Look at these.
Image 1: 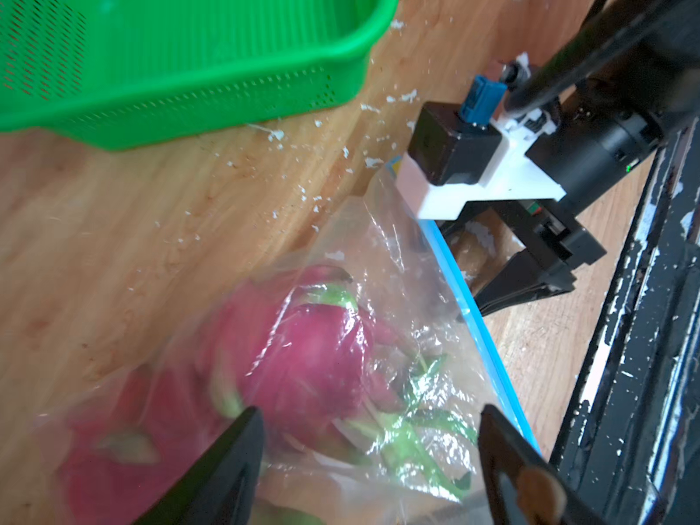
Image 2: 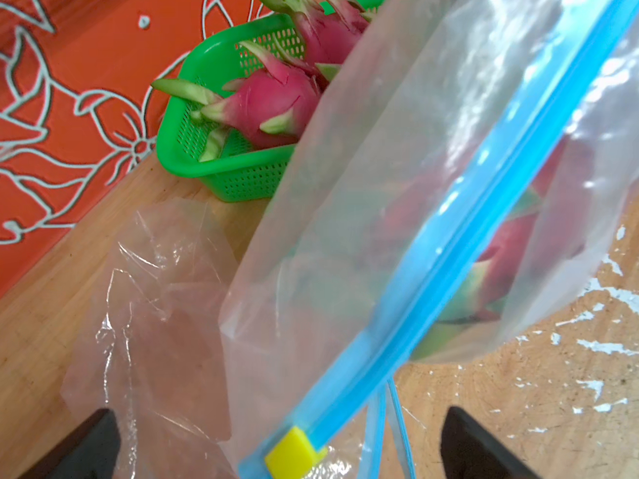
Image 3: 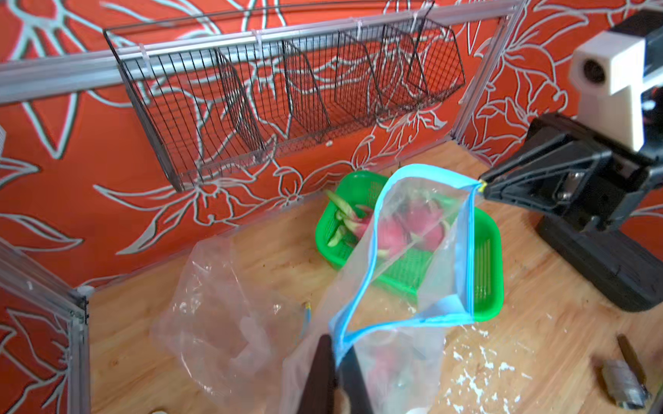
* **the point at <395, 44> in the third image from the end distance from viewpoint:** 31.5 centimetres.
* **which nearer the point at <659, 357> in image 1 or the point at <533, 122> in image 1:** The point at <533, 122> in image 1.
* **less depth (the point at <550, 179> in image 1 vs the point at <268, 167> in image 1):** The point at <550, 179> in image 1.
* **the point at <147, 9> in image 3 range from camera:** 31.9 centimetres.
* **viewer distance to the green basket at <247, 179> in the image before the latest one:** 36.8 centimetres.
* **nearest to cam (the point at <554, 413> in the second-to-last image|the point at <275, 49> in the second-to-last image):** The point at <554, 413> in the second-to-last image.
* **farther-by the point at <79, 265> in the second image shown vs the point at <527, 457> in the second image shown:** 14.6 centimetres.
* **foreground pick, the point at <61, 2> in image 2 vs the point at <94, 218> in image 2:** The point at <61, 2> in image 2.
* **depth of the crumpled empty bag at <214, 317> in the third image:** 51.3 centimetres.
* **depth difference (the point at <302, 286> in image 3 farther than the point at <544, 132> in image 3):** 31.1 centimetres.
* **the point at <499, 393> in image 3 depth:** 46.4 centimetres.
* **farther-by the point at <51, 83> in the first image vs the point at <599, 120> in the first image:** 15.5 centimetres.
